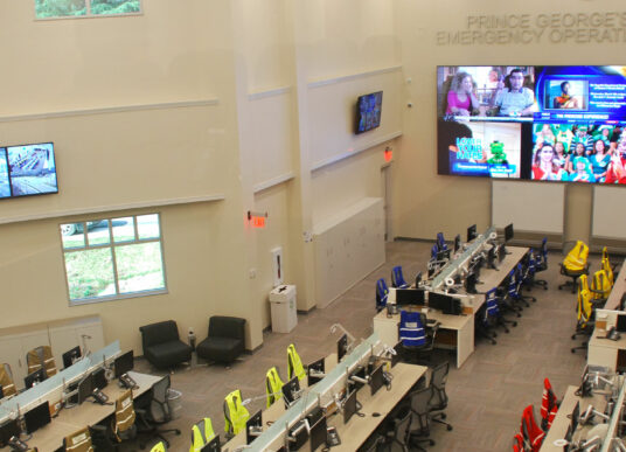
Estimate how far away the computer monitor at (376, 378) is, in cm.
990.6
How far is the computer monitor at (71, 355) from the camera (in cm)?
1114.8
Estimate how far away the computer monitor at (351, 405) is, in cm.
928.9
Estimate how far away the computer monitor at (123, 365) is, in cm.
1089.1
